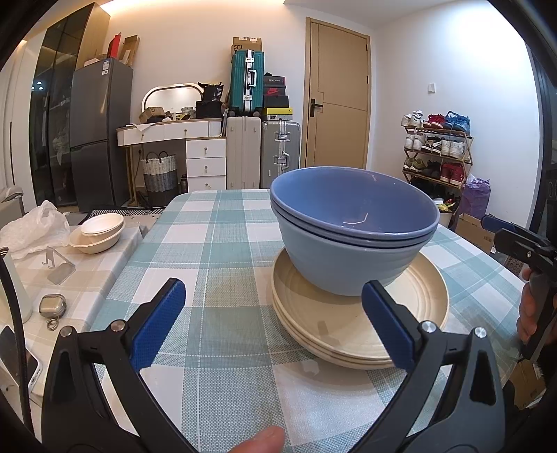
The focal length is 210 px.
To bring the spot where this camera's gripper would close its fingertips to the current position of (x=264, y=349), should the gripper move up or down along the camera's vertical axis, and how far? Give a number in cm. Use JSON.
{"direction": "down", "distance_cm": 7.8}

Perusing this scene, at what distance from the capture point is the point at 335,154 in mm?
2491

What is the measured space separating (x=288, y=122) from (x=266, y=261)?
1694 millimetres

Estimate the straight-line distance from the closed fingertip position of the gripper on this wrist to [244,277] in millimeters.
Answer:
142

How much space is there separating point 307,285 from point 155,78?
2.378 m

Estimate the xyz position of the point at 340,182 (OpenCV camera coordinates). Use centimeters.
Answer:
(8.9, -4.7, 26.9)

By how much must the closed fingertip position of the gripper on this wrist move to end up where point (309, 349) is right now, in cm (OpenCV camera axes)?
(2.7, 6.2, 0.5)

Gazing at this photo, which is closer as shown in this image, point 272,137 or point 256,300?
point 256,300

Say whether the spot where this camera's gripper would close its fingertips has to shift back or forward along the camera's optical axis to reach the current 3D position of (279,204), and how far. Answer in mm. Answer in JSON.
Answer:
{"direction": "forward", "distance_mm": 30}

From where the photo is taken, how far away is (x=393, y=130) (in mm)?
2069

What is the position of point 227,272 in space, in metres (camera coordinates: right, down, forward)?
(-0.059, 0.070, 0.269)

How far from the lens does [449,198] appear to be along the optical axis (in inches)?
55.44

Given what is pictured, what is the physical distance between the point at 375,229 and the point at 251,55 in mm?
1950

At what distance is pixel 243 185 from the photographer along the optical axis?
1.859m

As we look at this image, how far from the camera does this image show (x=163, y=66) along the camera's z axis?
1.570 m

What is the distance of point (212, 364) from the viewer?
0.141 meters

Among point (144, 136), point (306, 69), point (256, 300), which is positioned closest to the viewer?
point (256, 300)

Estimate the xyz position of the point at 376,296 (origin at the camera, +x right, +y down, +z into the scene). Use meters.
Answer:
(0.049, 0.037, 0.088)

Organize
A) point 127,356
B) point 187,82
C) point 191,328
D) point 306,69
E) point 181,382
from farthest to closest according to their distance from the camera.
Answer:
point 306,69, point 187,82, point 191,328, point 181,382, point 127,356

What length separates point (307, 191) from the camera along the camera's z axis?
25.5 cm

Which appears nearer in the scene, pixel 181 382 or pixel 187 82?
pixel 181 382

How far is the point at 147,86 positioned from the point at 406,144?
2613 millimetres

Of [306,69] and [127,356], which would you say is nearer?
[127,356]

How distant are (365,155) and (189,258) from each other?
2820 mm

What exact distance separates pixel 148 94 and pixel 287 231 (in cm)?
227.4

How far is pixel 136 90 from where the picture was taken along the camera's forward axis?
1.589m

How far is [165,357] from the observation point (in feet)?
0.456
